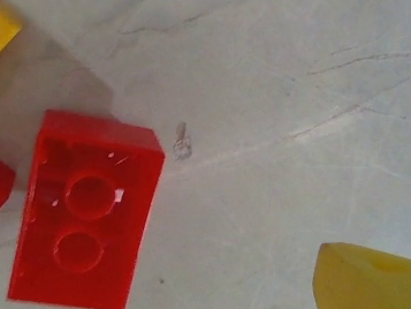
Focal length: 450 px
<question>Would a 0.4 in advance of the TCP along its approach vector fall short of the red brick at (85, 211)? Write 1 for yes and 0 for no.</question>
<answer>1</answer>
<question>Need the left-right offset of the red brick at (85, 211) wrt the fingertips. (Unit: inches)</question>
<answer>left: 0.6 in</answer>
